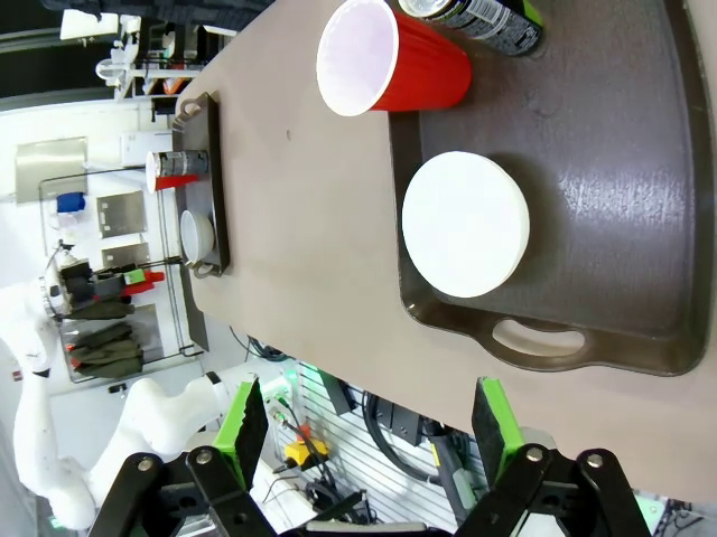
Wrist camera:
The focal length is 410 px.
The estimated depth of the point at (x=138, y=263) from the camera is one hundred fifty-four inches.
The point at (x=121, y=500) lies at roughly three inches from the camera.
The point at (x=152, y=458) lies at a distance from the point at (x=138, y=263) of about one hundred seventy-seven inches.
